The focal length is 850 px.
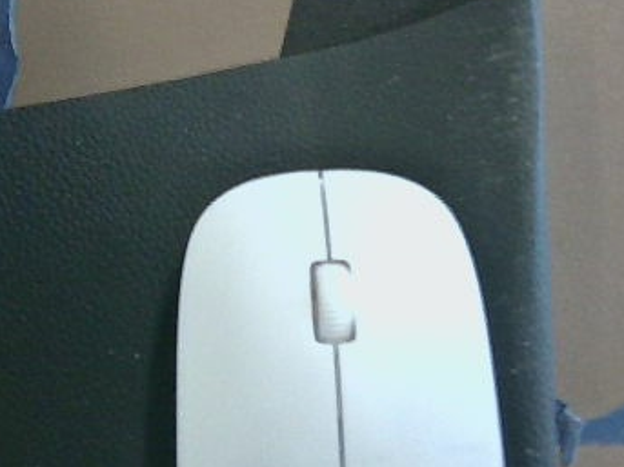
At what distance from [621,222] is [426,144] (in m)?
0.047

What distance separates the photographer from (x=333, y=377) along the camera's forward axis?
161 mm

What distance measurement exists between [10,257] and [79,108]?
3.4 centimetres

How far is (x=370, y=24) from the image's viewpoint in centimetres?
18.9

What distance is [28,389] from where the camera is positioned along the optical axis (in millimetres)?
172

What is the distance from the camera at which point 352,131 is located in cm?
18.2

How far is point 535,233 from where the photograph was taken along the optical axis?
0.183 metres

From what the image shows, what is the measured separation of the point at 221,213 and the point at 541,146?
0.238 feet

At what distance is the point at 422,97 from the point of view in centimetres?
18.4

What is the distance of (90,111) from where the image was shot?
0.586 feet

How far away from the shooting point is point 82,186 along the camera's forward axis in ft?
0.580

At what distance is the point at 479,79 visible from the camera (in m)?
0.185

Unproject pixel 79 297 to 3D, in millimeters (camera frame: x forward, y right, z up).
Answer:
(174, -48, -13)

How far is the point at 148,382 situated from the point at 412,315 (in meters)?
0.055

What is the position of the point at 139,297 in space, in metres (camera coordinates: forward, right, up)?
(0.175, -0.036, -0.013)

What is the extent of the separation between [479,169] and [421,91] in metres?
0.021

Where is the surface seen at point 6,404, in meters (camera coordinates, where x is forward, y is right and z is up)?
(0.171, -0.061, -0.034)

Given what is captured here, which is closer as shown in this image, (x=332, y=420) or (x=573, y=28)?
(x=332, y=420)

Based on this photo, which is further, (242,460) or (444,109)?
(444,109)

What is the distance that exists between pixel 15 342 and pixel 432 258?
0.281ft
